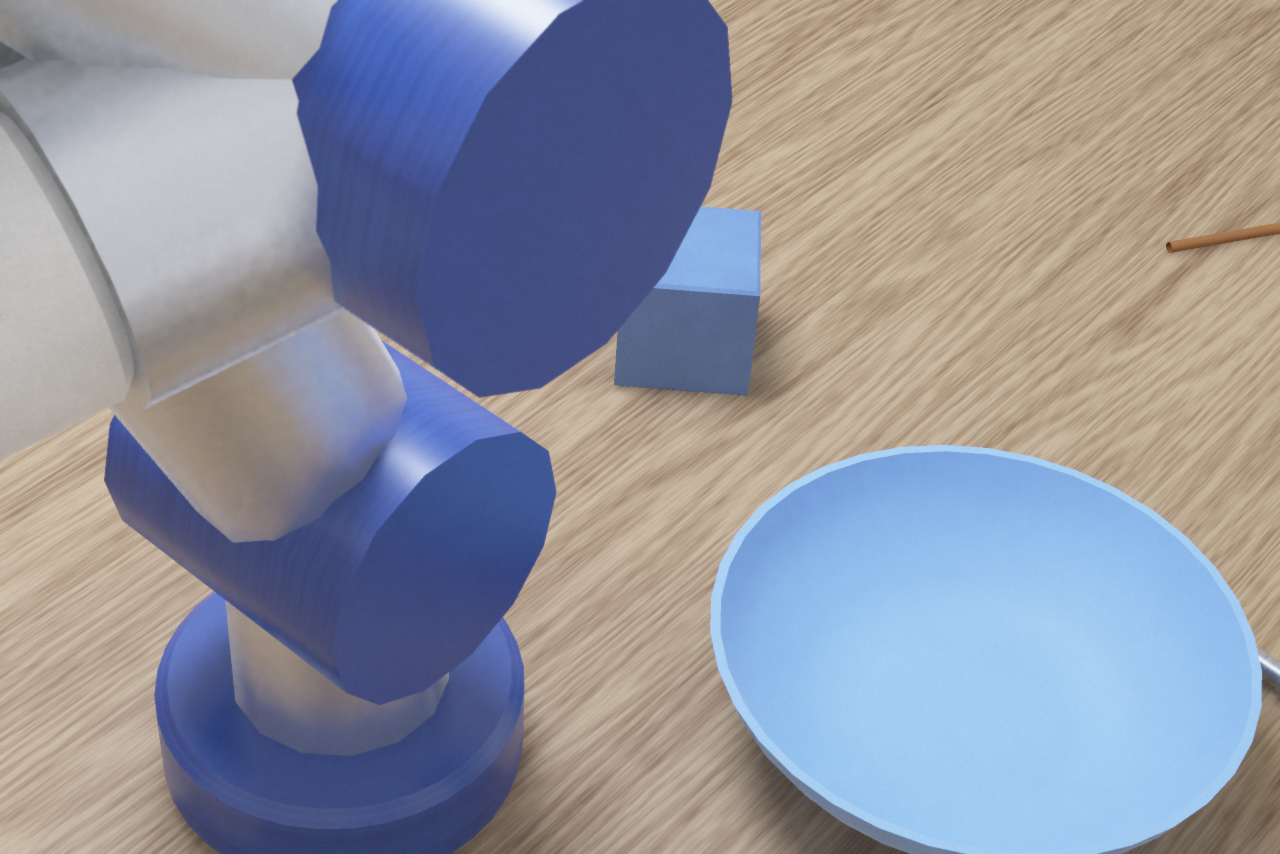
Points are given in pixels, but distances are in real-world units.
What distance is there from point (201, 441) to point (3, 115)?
0.151m

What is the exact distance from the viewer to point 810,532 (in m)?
0.719

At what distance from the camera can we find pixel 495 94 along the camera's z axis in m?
0.358

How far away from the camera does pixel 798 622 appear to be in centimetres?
70.9

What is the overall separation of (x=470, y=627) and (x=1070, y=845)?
0.190 meters

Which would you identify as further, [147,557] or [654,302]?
[654,302]

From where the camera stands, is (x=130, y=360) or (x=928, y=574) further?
(x=928, y=574)

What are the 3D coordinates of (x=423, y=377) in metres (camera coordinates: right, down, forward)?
(-0.058, -0.013, 0.586)

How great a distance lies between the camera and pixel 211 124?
1.212ft

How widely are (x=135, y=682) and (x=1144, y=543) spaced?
325 millimetres

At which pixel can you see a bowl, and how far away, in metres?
[984,654], 0.717 metres

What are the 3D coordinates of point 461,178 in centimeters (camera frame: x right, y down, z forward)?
(-2.9, -4.1, 36.2)

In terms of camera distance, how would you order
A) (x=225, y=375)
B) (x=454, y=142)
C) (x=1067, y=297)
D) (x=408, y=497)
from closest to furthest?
(x=454, y=142) < (x=225, y=375) < (x=408, y=497) < (x=1067, y=297)

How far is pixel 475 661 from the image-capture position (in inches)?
26.03

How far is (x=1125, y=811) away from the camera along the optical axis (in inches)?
25.98

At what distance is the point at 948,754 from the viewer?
68.6 centimetres

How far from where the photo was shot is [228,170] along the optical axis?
37.0cm

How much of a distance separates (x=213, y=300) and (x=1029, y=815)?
1.238ft
